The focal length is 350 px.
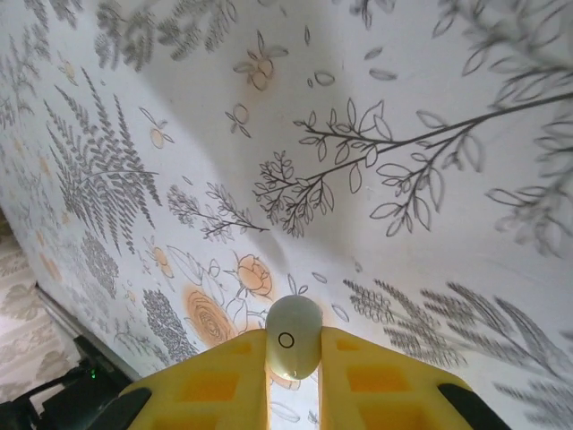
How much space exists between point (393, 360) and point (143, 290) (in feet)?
0.600

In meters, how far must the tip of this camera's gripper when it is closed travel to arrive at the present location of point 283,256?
0.029

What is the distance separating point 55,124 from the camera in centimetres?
21.0

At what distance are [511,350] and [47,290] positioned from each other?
589mm

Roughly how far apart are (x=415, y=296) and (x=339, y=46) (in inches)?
2.33

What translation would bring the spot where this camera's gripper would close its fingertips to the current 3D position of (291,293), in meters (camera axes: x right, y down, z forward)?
(0.000, -0.010, 0.023)

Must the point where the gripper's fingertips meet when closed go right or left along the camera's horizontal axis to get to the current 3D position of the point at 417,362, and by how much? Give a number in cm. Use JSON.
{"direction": "right", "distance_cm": 2.5}

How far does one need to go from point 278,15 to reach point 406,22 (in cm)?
3.1

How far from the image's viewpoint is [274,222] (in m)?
0.108

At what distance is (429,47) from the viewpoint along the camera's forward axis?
0.203 ft

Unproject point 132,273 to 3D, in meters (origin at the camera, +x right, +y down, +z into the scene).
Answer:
(-0.099, 0.037, 0.219)

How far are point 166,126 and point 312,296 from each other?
0.264 feet

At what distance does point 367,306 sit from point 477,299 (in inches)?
1.16

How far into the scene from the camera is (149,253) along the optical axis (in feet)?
0.611

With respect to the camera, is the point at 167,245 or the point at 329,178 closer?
the point at 329,178

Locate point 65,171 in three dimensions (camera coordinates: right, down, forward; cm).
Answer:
(-14.9, -2.9, 23.0)

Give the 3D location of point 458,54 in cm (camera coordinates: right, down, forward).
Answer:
(2.9, -2.7, 5.9)

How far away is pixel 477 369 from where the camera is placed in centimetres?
8.0

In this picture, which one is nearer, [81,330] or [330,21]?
[330,21]

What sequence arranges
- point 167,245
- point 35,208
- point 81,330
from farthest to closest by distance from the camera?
point 81,330 → point 35,208 → point 167,245

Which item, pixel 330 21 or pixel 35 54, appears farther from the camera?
pixel 35 54

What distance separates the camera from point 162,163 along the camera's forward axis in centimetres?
14.0

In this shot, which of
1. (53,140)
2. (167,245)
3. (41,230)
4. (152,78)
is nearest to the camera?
(152,78)

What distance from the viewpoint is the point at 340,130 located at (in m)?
0.080

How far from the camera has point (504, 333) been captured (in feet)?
0.237

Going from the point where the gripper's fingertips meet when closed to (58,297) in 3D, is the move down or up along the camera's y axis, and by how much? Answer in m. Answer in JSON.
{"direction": "down", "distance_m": 0.076}

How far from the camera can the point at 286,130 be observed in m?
0.091
